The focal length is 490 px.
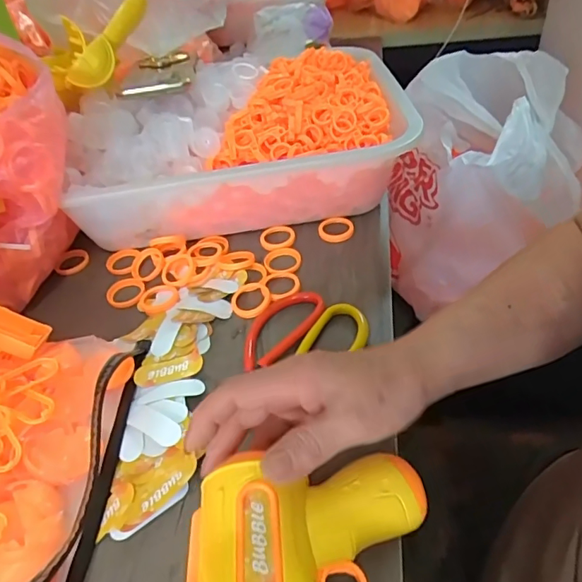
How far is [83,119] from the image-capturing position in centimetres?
49.4

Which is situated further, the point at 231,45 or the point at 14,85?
the point at 231,45

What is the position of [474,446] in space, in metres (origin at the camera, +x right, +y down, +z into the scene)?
(0.173, 0.146, 0.459)

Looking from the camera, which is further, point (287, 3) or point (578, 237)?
point (287, 3)

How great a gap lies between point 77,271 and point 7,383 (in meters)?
0.17

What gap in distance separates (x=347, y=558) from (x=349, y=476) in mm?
39

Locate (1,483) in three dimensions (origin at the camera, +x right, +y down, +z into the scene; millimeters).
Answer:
(-174, 115, 293)

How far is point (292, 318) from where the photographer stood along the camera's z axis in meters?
0.41

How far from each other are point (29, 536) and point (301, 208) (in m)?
0.34

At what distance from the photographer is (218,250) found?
47.8 centimetres

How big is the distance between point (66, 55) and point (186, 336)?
444 mm

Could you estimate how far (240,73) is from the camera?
0.55 metres

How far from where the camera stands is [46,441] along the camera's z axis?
12.43 inches

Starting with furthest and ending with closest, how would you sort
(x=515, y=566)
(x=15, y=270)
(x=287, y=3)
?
(x=287, y=3) > (x=15, y=270) > (x=515, y=566)

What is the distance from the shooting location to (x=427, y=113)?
0.61m

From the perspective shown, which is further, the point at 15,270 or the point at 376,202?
the point at 376,202

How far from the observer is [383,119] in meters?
0.49

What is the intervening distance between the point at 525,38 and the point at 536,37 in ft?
0.06

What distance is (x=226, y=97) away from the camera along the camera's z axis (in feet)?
1.74

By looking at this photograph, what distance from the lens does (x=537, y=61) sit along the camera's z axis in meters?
0.57

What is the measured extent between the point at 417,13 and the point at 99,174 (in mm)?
735

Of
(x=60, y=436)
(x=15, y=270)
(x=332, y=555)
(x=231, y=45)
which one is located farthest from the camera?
(x=231, y=45)

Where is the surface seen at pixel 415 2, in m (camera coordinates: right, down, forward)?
(0.232, -0.536, 0.908)
